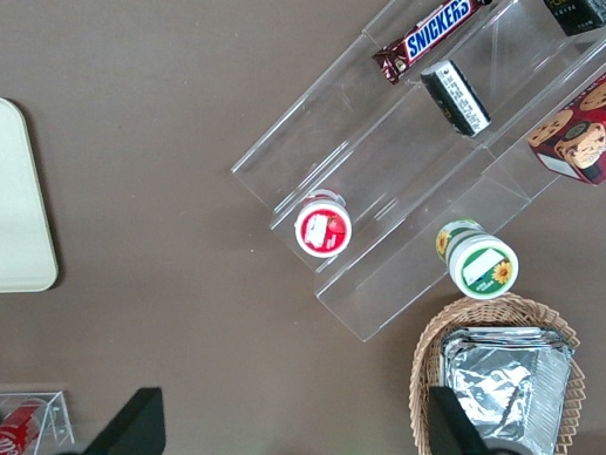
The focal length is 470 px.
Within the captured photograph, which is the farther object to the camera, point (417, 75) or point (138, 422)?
point (417, 75)

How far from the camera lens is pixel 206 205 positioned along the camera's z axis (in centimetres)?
60.0

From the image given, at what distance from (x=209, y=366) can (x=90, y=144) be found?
0.332 meters

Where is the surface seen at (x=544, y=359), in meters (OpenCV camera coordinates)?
(0.303, 0.166, 0.569)

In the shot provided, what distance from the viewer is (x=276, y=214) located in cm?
59.2

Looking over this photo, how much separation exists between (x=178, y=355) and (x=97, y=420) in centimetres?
18.2

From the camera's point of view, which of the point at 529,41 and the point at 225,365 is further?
the point at 225,365

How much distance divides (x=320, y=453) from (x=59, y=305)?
42.6cm

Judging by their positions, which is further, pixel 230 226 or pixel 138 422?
pixel 230 226

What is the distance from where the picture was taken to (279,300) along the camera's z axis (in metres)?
0.631

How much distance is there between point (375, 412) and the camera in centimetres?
66.9

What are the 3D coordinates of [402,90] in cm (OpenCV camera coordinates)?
(11.8, -16.1, 54.4)

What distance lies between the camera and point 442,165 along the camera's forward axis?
1.870 feet

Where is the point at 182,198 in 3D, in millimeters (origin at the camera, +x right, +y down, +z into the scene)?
(-153, -36, 600)

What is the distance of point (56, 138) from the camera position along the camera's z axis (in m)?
0.586

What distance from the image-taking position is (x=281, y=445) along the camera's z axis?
693 millimetres

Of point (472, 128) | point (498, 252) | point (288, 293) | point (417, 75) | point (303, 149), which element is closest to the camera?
point (498, 252)

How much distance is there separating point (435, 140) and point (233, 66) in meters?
0.258

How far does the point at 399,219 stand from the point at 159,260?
1.034ft

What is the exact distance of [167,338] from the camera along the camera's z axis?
65.5 cm

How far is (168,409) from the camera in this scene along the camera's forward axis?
709mm

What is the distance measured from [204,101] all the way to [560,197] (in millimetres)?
456

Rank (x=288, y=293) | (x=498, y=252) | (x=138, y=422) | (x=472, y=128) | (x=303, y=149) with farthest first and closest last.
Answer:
(x=288, y=293)
(x=303, y=149)
(x=472, y=128)
(x=498, y=252)
(x=138, y=422)
